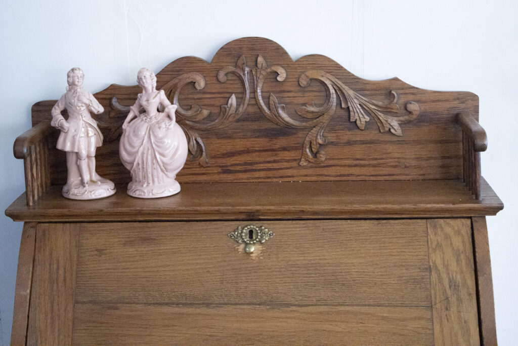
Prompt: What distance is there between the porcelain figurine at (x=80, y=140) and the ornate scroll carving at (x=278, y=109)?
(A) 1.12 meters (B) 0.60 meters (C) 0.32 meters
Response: C

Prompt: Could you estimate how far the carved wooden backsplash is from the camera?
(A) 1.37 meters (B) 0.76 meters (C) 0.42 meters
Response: A

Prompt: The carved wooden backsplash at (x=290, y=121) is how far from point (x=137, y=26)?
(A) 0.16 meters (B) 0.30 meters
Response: B

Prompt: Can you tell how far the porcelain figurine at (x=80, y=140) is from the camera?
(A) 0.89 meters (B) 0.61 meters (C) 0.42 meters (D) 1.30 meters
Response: D

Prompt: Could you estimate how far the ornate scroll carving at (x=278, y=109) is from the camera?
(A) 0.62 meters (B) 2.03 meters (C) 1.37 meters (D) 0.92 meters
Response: C

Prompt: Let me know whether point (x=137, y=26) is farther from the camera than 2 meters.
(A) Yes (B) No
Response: B

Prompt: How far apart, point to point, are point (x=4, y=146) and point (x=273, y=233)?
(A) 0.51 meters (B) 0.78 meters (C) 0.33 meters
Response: A

